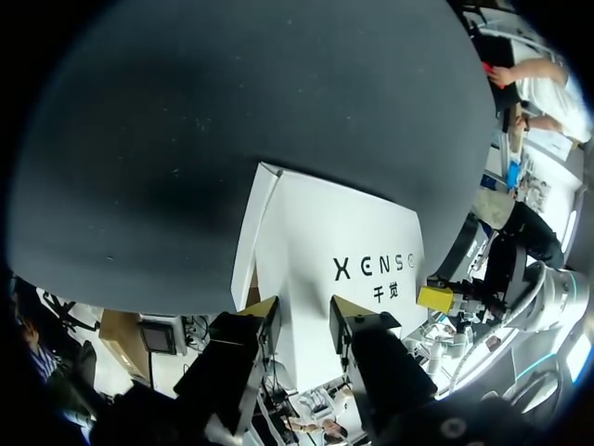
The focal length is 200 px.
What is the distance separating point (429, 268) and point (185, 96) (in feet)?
2.089

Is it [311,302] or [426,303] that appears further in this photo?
[426,303]

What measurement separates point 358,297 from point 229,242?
12.4 cm

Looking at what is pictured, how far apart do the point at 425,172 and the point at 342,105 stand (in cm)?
19.2

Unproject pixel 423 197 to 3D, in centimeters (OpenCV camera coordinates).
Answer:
(20.4, -5.5, 29.1)

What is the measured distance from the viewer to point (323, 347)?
11.5 centimetres

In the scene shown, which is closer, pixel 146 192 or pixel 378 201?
pixel 146 192

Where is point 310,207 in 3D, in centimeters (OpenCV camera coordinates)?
(0.3, -1.5, 13.1)

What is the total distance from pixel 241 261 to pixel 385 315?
4.84 inches

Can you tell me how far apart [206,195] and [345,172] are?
137mm

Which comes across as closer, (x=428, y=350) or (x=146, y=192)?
(x=146, y=192)

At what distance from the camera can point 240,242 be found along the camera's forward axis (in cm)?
16.6

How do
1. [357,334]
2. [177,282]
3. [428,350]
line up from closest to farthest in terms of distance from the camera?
[357,334], [177,282], [428,350]

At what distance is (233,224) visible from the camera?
0.167 m

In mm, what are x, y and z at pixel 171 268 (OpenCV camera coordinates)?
(-130, 37, 155)

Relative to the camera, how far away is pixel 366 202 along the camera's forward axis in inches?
6.65

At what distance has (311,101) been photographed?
143 millimetres

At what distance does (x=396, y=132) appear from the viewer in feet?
0.654

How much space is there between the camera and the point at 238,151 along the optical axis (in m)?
0.139

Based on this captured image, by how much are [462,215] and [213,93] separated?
0.661 metres

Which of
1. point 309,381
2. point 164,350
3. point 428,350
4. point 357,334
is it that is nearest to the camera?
point 357,334

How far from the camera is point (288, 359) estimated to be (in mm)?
107

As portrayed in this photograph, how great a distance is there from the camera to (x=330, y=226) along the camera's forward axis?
138 mm
